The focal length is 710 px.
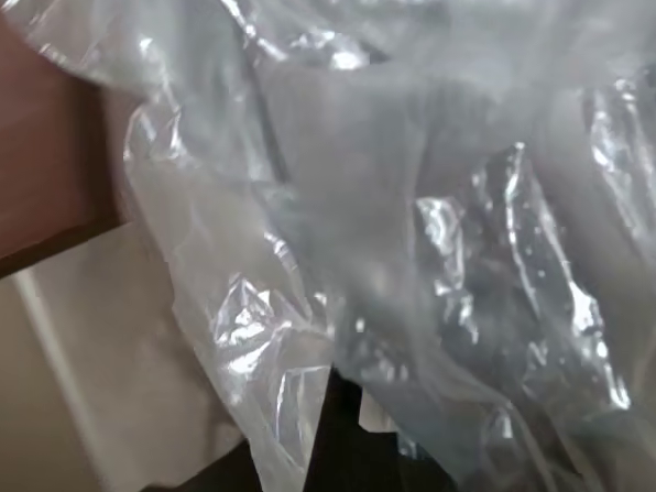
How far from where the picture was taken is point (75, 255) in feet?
3.193

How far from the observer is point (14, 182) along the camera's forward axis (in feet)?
2.404

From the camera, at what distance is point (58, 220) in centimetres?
79.1

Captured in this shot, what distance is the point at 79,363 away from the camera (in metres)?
1.120

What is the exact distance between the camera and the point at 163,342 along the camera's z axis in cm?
91.5

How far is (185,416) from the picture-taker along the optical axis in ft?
3.120
